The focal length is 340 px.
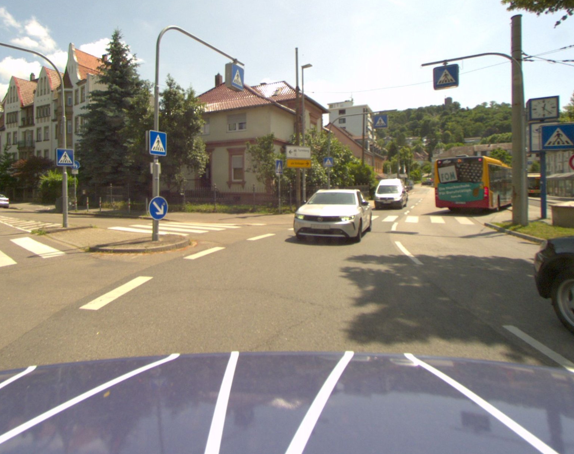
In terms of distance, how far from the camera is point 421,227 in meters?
15.2

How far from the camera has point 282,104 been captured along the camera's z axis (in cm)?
2779

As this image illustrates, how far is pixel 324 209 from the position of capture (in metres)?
10.3

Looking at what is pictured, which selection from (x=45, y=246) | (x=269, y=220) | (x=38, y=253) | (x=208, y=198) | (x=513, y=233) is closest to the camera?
(x=38, y=253)

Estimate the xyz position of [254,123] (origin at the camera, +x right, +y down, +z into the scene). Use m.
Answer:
(-2.39, -7.53, 23.88)

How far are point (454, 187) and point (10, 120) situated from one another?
58.3 meters

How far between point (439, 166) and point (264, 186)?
1087cm

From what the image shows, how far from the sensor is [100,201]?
24.1 metres

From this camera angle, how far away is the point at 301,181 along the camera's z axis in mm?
23819

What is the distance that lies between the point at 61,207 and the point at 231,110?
16.5 metres

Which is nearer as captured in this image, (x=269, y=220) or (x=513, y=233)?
(x=513, y=233)

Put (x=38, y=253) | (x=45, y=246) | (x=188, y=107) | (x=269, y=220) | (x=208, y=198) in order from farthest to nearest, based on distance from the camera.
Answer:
(x=208, y=198) → (x=188, y=107) → (x=269, y=220) → (x=45, y=246) → (x=38, y=253)

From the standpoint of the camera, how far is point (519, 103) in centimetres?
1305

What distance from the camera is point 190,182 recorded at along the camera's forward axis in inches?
1049

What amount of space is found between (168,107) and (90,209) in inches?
397

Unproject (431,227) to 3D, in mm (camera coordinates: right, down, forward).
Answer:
(5638, -70, 14745)

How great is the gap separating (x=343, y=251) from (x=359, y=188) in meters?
24.7

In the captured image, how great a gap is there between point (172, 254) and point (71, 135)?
39.3 meters

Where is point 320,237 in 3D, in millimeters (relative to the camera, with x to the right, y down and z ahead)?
(836, 254, 9585)

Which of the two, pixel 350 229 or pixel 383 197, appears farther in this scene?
pixel 383 197

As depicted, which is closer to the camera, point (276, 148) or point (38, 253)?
point (38, 253)

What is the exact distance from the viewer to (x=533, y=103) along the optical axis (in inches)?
648

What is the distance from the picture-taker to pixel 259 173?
21164 mm
